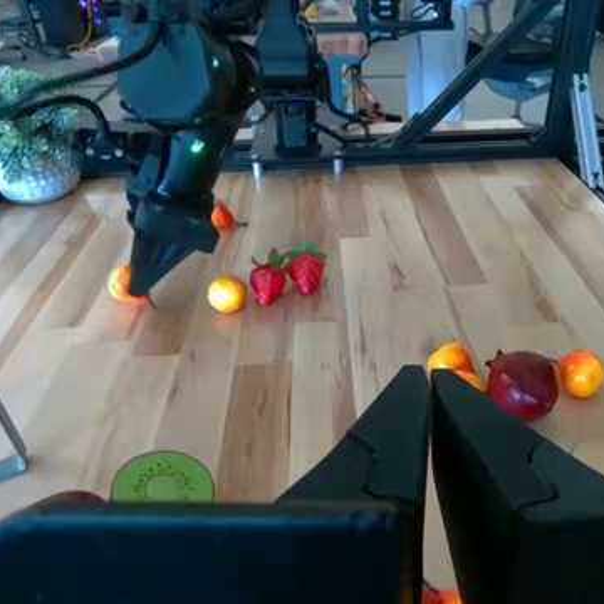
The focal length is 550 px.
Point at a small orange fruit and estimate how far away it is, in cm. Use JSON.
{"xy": [579, 366], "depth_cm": 37.2}
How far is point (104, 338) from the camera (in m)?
0.442
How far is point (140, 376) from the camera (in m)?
0.404
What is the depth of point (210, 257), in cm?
54.8
